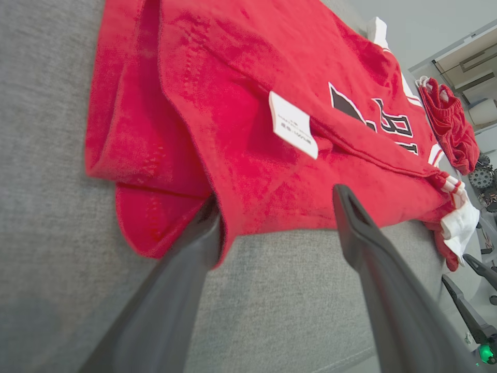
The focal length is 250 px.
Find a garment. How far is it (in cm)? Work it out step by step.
Location: (453, 130)
Edge pixels: (428, 77), (472, 171)
Size in the image = sqrt((472 - 428)^2 + (171 - 77)^2) = 104 px
True size ≈ 19.3 cm
Depth = focal length * true size / size in the image = 250 * 19.3 / 104 = 46.4 cm
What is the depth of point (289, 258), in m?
0.144
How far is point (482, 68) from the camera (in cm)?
316.4
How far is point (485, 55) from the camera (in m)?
2.978
